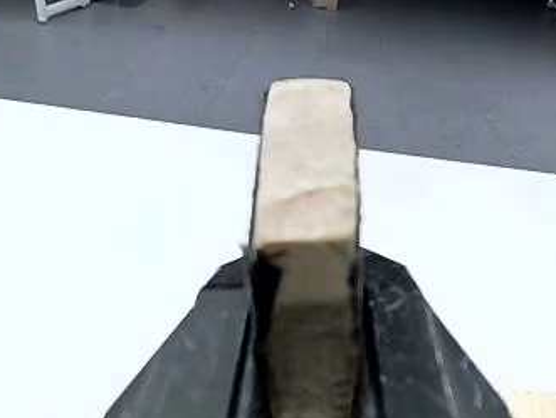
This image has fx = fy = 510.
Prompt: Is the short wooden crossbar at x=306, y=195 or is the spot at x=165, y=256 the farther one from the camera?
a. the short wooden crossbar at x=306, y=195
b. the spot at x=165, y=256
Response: b

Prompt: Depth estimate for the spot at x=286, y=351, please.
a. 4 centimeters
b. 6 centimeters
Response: b

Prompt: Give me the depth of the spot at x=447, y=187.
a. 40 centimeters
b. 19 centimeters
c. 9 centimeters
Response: a

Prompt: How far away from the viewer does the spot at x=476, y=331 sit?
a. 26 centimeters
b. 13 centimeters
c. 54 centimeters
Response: a

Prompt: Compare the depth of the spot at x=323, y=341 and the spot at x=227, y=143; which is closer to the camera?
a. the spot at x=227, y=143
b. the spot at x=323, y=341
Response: b

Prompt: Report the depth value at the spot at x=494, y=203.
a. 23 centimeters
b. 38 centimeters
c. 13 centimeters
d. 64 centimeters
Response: b

